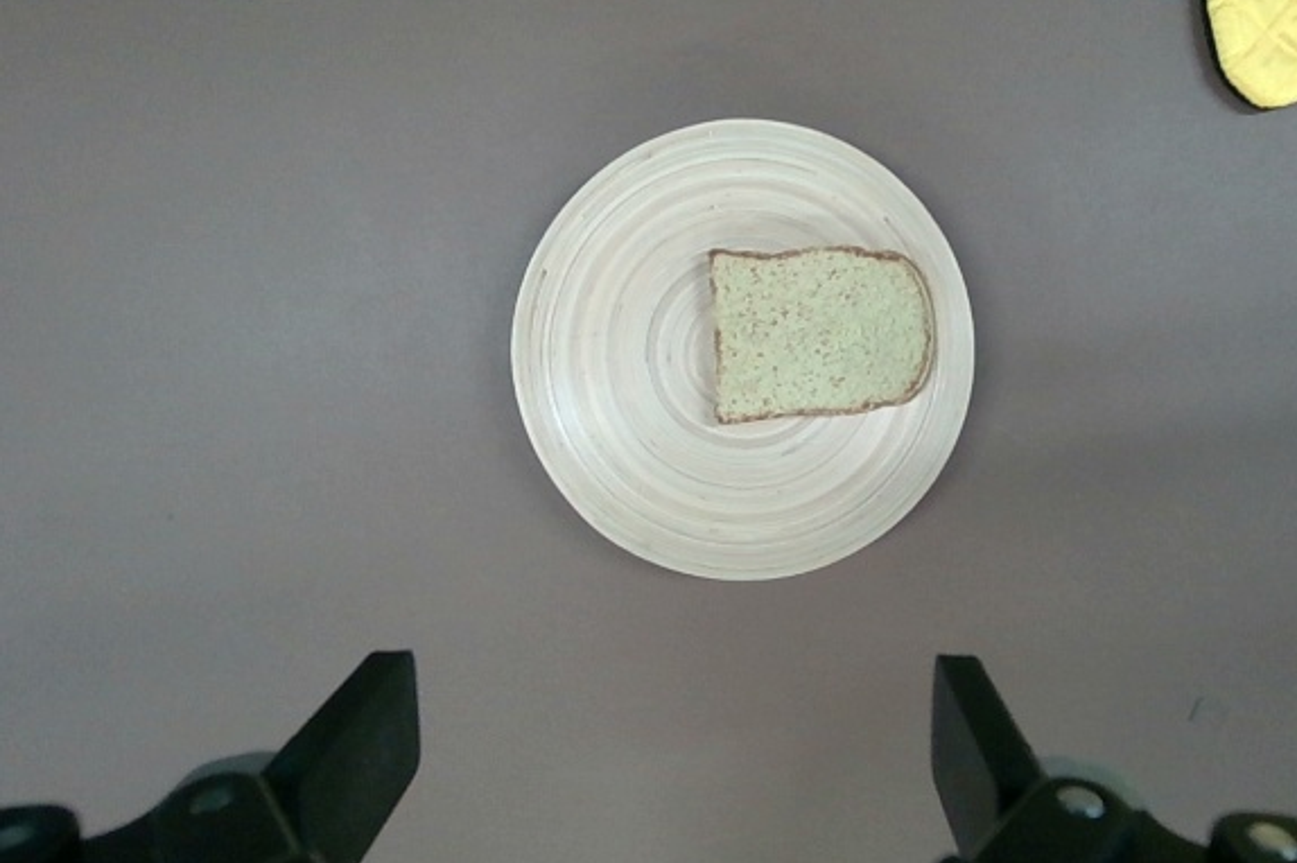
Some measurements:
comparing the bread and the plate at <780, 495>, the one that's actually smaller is the bread.
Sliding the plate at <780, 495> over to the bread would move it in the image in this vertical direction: up.
